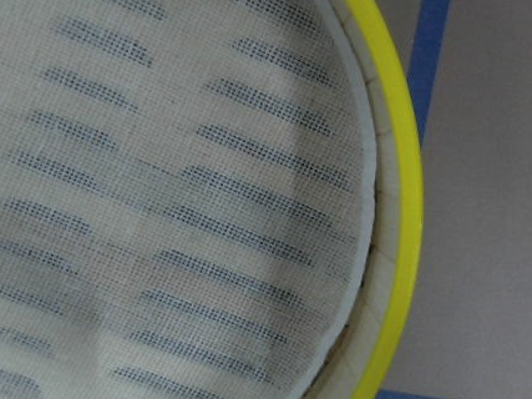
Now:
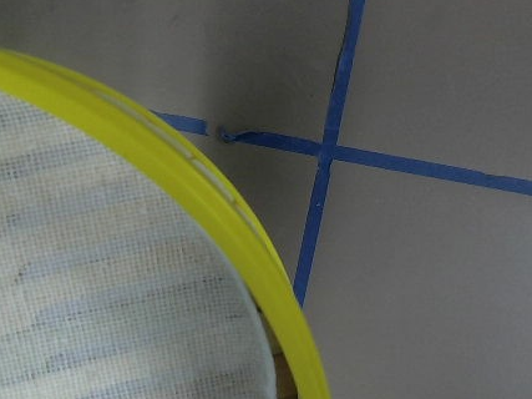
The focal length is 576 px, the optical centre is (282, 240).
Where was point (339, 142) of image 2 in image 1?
out of view
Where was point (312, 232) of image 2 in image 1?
out of view
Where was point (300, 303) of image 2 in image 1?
out of view
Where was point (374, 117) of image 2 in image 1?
out of view
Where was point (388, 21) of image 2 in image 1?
out of view
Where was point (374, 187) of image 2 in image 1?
out of view
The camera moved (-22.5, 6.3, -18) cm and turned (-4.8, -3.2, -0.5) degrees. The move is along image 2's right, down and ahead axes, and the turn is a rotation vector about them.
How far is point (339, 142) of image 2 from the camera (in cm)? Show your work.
In image 1: out of view, so can't triangulate
Estimated depth ≈ 39.3 cm
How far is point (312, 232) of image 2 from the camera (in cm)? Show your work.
In image 1: out of view, so can't triangulate
Estimated depth ≈ 40.8 cm
